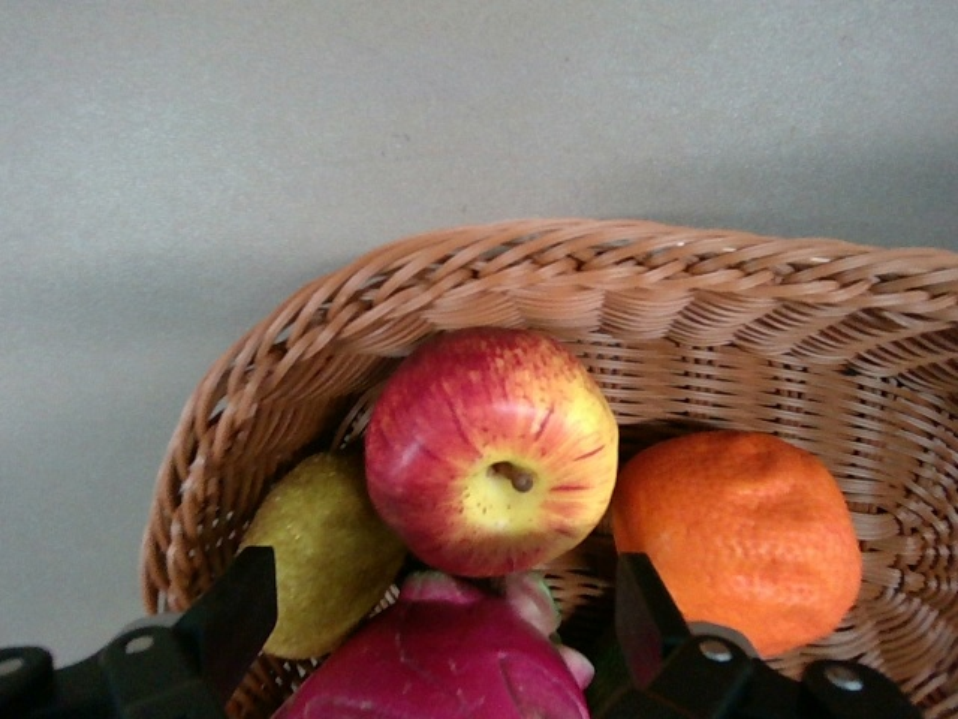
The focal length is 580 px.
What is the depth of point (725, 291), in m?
0.145
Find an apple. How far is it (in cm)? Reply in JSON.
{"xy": [491, 451], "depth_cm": 14.6}
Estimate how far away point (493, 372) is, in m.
0.148
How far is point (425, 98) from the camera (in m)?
0.194
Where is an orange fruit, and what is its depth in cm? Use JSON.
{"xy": [741, 539], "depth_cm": 16.4}
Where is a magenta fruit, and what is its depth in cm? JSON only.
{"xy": [442, 668], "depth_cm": 16.3}
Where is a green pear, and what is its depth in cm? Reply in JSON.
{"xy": [322, 554], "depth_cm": 17.1}
